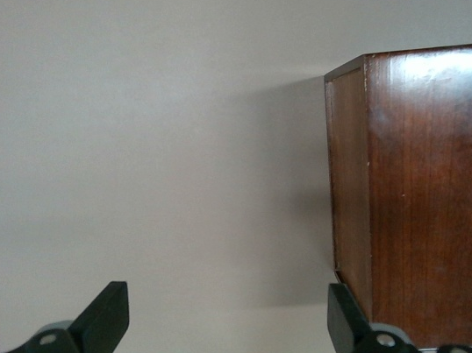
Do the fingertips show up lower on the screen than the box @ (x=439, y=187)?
Yes
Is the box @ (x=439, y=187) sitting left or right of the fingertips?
Right
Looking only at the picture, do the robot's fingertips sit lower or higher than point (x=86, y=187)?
Lower
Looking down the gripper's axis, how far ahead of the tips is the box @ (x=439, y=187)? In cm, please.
About 20.7 centimetres
